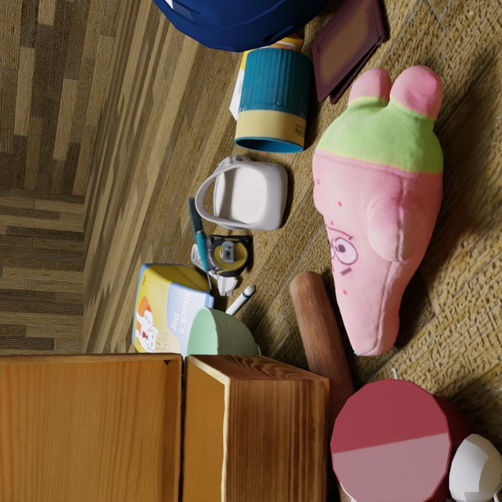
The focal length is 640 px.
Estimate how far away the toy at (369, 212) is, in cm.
51.6
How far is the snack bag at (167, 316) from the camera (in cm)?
107.4
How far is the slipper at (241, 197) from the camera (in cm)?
89.2
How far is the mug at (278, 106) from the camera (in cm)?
76.8
